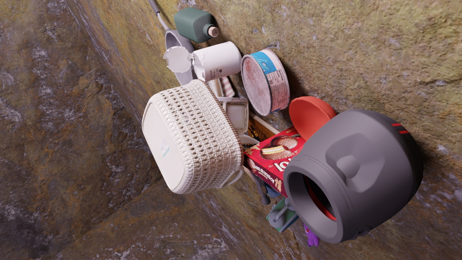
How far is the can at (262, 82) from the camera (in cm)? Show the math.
Edges: (255, 52), (275, 111)
Physical span: about 12.8 cm
Span in pixels = sqrt((275 - 255)^2 + (111 - 52)^2) = 62 px
Focal length: about 330 px
Distance = focal length * physical span / span in pixels = 330 * 12.8 / 62 = 68.1 cm
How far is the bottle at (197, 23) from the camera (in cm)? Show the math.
Edges: (174, 23), (215, 23)
Physical span: about 9.6 cm
Span in pixels = 215 - 174 = 41 px
Distance = focal length * physical span / span in pixels = 330 * 9.6 / 41 = 77.3 cm
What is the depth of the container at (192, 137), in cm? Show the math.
Edges: (171, 88), (213, 187)
Physical span: about 23.8 cm
Span in pixels = sqrt((213 - 171)^2 + (187 - 88)^2) = 108 px
Distance = focal length * physical span / span in pixels = 330 * 23.8 / 108 = 72.7 cm
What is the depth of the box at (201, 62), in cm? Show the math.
Edges: (167, 65), (241, 59)
Physical span: about 17.3 cm
Span in pixels = sqrt((241 - 167)^2 + (65 - 59)^2) = 74 px
Distance = focal length * physical span / span in pixels = 330 * 17.3 / 74 = 77.1 cm
